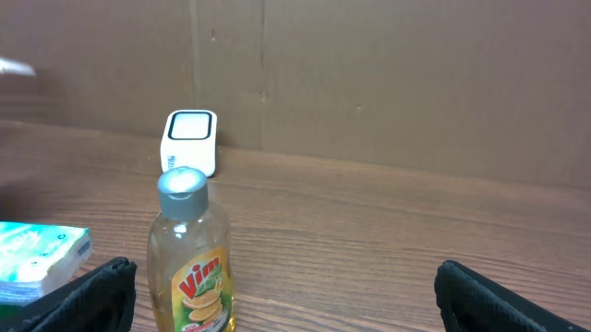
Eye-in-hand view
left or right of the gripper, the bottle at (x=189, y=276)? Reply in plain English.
The bottle at (x=189, y=276) is positioned to the gripper's left.
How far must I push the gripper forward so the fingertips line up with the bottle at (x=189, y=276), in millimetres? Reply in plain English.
The forward distance from the fingertips along the approach axis to the bottle at (x=189, y=276) is 83 mm.
